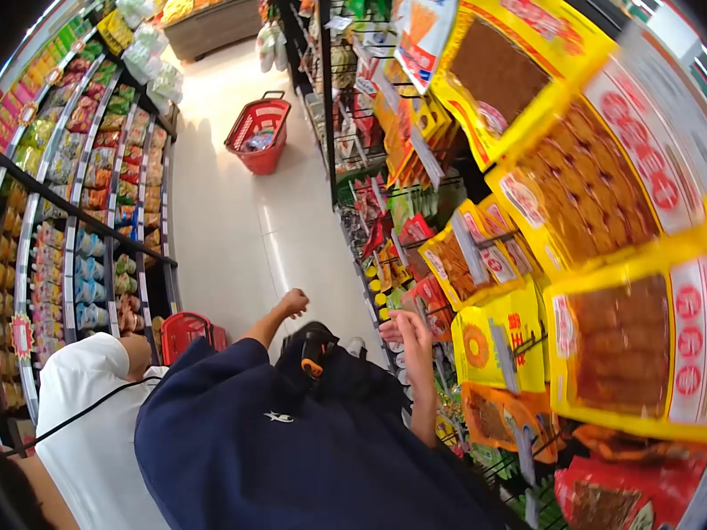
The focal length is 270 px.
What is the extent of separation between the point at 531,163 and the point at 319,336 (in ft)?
1.939

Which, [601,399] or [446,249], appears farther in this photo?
[446,249]

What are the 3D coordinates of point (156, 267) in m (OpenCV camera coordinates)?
(-1.245, -0.006, 1.392)

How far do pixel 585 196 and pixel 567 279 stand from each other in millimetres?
106

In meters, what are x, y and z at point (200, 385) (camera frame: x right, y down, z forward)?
(-0.136, 0.103, 0.196)

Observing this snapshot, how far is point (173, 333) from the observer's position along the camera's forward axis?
1.194 meters

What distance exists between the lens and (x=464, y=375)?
0.541 m

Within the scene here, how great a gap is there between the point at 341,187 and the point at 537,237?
1352mm

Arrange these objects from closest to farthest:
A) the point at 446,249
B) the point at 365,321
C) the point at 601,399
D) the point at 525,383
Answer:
the point at 601,399
the point at 525,383
the point at 446,249
the point at 365,321

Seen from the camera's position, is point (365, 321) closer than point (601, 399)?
No

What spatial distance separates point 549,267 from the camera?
0.907 ft

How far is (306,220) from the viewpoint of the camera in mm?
1738

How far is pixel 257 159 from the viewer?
1478mm

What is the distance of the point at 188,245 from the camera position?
1587 millimetres

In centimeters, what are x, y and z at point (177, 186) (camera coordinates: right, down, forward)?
(-132.9, -61.5, 169.5)

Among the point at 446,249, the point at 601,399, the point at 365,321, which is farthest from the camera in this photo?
the point at 365,321

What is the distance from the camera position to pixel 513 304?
40.0cm

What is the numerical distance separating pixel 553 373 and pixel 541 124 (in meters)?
0.295

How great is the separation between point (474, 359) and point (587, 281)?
32.8 centimetres

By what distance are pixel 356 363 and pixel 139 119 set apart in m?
2.159

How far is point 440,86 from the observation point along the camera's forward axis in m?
0.322

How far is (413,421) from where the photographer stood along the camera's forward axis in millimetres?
410

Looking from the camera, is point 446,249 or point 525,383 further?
point 446,249
